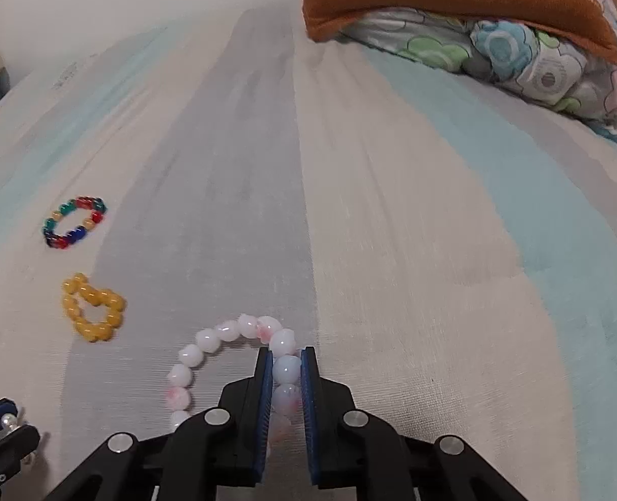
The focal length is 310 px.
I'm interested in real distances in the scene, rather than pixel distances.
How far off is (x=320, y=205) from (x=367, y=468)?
0.568 ft

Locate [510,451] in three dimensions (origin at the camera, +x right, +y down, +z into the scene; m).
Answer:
(0.103, 0.095, 0.106)

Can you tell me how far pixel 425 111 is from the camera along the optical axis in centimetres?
32.9

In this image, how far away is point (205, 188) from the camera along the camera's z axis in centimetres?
22.7

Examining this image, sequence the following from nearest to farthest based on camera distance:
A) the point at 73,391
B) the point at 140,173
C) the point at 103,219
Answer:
1. the point at 73,391
2. the point at 103,219
3. the point at 140,173

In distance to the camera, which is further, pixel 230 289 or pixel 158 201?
pixel 158 201

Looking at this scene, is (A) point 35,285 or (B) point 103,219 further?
(B) point 103,219

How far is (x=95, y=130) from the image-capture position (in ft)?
1.123

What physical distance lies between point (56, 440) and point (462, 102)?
0.543m

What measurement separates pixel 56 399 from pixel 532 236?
1.107 feet

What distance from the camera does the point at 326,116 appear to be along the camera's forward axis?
309mm

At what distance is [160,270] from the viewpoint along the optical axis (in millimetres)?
176

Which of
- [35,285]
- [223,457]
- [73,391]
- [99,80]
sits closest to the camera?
[223,457]

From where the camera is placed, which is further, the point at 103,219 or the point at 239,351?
the point at 103,219

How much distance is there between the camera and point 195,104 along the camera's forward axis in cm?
35.4

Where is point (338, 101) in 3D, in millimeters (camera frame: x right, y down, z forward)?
(37, -177, 340)

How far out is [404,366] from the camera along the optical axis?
0.139 meters

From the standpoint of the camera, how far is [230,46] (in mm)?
554

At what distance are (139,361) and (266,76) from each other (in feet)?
1.408

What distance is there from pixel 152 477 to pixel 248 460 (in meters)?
0.027

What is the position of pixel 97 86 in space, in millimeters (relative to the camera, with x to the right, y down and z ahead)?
(-456, -384, 505)

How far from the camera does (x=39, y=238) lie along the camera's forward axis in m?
0.199

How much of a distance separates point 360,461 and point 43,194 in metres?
0.375
